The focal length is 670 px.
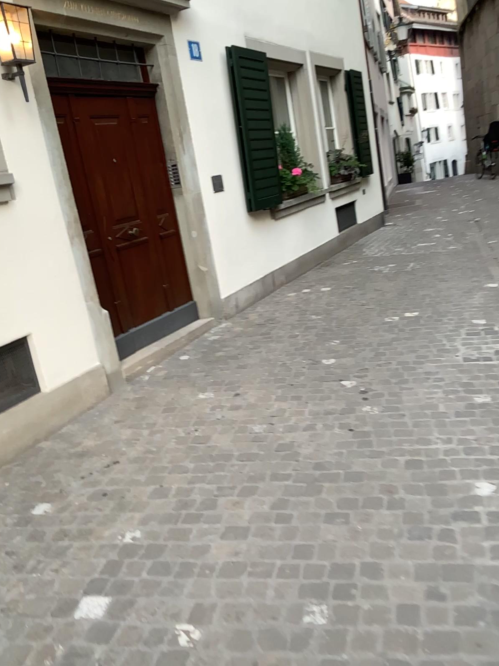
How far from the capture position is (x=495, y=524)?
2467mm

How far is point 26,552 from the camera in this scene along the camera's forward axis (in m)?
2.77

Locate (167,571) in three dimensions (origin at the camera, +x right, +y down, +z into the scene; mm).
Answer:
(-303, 881, 2485)

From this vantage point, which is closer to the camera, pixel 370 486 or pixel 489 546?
pixel 489 546

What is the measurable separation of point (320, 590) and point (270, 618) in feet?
0.67

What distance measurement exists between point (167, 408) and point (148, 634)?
79.4 inches

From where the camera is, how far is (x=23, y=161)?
155 inches

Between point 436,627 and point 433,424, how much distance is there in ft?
4.84

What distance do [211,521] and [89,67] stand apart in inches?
136

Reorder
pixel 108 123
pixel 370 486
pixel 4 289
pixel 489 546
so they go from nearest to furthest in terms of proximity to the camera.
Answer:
pixel 489 546, pixel 370 486, pixel 4 289, pixel 108 123

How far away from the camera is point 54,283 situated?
4.10 meters

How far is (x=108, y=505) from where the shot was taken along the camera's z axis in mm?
3029

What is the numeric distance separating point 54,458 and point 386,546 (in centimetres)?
196

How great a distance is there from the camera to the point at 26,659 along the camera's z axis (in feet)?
7.17

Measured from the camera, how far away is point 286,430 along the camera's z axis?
356 cm

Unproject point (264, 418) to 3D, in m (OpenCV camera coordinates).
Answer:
(0.08, 0.48, 3.77)

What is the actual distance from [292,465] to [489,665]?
1.42 m

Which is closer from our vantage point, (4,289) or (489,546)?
(489,546)

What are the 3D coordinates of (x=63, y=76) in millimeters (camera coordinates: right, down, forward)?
(-1261, -1742, 4557)

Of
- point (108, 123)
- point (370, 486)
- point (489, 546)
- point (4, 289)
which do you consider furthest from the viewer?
point (108, 123)

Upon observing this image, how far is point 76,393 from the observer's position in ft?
13.9

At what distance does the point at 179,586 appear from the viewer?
239 centimetres

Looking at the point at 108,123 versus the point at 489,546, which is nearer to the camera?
the point at 489,546
